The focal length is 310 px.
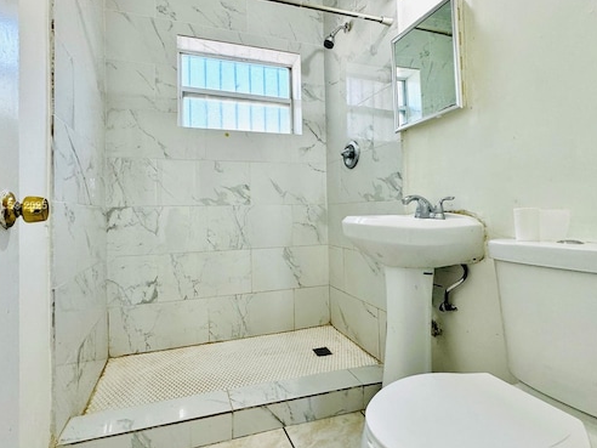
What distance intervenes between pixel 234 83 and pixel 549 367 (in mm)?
2052

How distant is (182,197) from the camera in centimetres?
181

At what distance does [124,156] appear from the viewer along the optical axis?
65.5 inches

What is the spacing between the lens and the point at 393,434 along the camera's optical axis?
0.67 metres

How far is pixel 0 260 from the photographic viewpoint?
44cm

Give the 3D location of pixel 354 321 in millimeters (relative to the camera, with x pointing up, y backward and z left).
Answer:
(-567, -1879, -325)

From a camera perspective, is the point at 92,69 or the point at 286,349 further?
the point at 286,349

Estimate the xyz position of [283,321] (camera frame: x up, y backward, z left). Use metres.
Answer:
(-0.63, -2.06, 0.11)

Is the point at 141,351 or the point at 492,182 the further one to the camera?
the point at 141,351

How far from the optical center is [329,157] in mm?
2081

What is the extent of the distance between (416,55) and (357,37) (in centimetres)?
56

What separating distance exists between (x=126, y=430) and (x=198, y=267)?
904mm

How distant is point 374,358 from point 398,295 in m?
0.70

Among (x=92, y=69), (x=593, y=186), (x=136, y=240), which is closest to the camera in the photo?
(x=593, y=186)

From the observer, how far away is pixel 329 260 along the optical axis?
7.08 feet

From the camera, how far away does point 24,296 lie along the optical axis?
31.6 inches

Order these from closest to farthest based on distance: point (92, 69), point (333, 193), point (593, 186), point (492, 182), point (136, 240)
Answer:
point (593, 186) < point (492, 182) < point (92, 69) < point (136, 240) < point (333, 193)

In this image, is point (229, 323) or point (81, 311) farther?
point (229, 323)

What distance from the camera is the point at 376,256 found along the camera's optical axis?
1136 millimetres

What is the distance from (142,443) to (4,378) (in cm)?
85

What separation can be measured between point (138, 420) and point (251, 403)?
414mm

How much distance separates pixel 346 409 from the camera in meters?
1.39

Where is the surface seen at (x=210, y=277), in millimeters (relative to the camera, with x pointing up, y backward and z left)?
(-325, -1894, 552)
